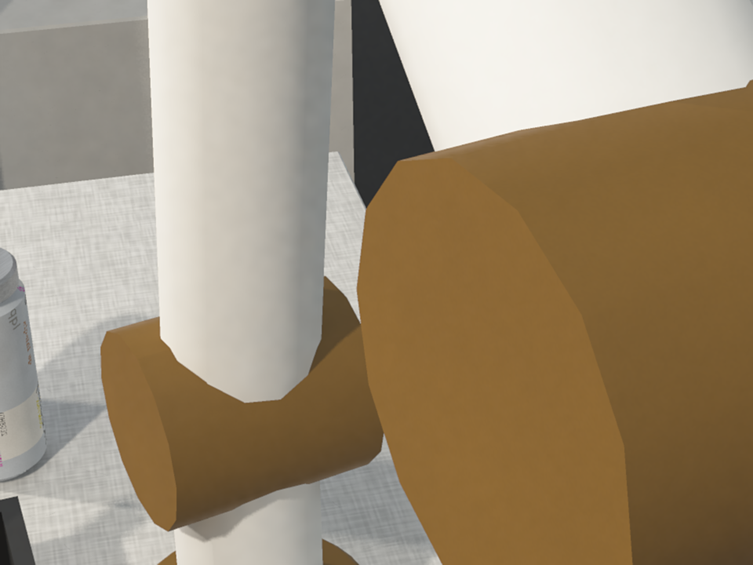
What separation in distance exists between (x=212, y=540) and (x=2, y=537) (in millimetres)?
143

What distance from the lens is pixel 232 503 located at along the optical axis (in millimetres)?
757

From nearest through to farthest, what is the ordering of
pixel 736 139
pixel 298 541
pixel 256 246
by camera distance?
pixel 736 139
pixel 256 246
pixel 298 541

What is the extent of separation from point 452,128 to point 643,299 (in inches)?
3.28

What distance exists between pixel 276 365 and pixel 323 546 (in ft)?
0.642

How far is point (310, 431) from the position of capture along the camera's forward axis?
750 mm

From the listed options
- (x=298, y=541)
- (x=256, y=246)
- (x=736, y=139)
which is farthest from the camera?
(x=298, y=541)

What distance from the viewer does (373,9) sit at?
3393 mm

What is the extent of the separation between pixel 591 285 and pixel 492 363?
0.035 meters

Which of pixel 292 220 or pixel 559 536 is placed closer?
pixel 559 536

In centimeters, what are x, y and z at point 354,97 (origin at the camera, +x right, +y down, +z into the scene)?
(-4.2, -34.5, 303.6)

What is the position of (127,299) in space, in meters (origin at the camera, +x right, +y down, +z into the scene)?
(-0.179, 0.012, 1.169)

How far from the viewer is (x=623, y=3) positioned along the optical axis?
0.316m

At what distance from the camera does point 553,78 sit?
1.032 ft

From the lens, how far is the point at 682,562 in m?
0.274

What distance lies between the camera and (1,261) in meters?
0.947

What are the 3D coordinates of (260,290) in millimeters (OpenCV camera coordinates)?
(-50, 4, 697)

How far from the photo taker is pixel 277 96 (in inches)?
25.14

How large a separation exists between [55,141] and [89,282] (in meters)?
1.177

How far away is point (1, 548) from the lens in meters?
0.867

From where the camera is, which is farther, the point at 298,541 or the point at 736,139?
the point at 298,541

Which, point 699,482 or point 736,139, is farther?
point 736,139

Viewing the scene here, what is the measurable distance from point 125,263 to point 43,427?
232mm
